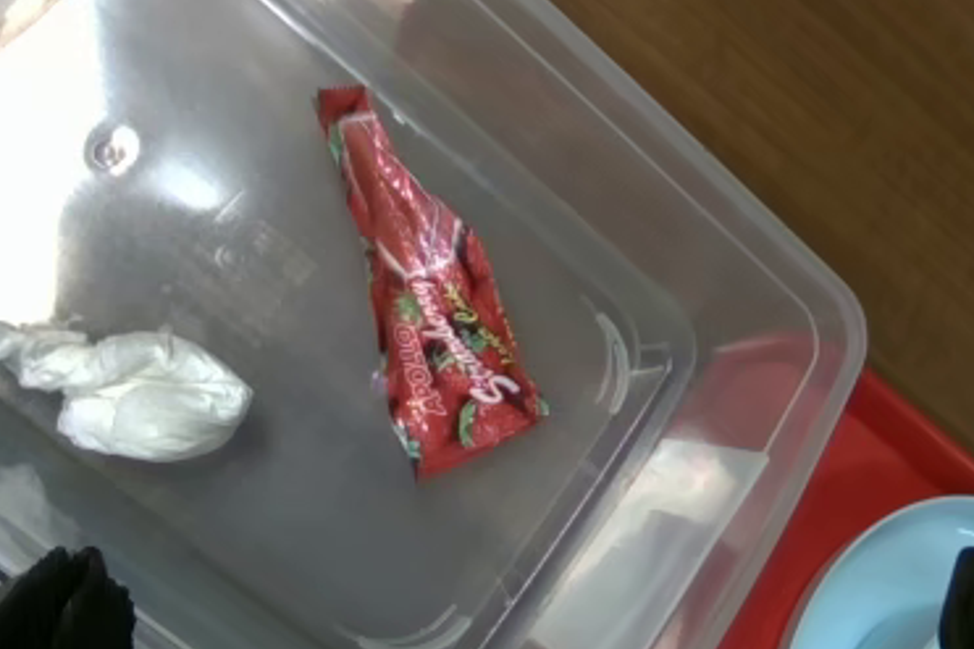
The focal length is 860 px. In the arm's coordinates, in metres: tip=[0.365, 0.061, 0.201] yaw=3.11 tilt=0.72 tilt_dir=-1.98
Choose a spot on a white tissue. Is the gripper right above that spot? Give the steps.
White tissue: at (153, 398)
Spot straight below the gripper: (341, 508)
Error right in the image ≈ -0.058 m
Error up in the image ≈ 0.032 m
Image right, in the arm's axes = (cos(yaw), sin(yaw)) = (cos(3.11), sin(3.11)) = (-1.000, 0.032)
Image up, in the arm's axes = (-sin(yaw), cos(yaw)) = (-0.032, -1.000)
Move = error right × image right + error up × image up = -0.058 × (-1.000, 0.032) + 0.032 × (-0.032, -1.000) = (0.057, -0.034) m
New position = tip + move = (0.365, 0.061) + (0.057, -0.034) = (0.422, 0.027) m
Length of the move = √(0.057² + (-0.034)²) = 0.066 m
Lined up (within 0.02 m)? 0.066 ≥ 0.02, so no
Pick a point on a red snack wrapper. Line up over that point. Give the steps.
Red snack wrapper: at (463, 392)
Spot straight below the gripper: (341, 508)
Error right in the image ≈ 0.039 m
Error up in the image ≈ 0.039 m
Image right, in the arm's axes = (cos(yaw), sin(yaw)) = (cos(3.11), sin(3.11)) = (-1.000, 0.032)
Image up, in the arm's axes = (-sin(yaw), cos(yaw)) = (-0.032, -1.000)
Move = error right × image right + error up × image up = 0.039 × (-1.000, 0.032) + 0.039 × (-0.032, -1.000) = (-0.040, -0.038) m
New position = tip + move = (0.365, 0.061) + (-0.040, -0.038) = (0.325, 0.023) m
Length of the move = √((-0.040)² + (-0.038)²) = 0.055 m
Already lined up (within 0.02 m)? 0.055 ≥ 0.02, so no
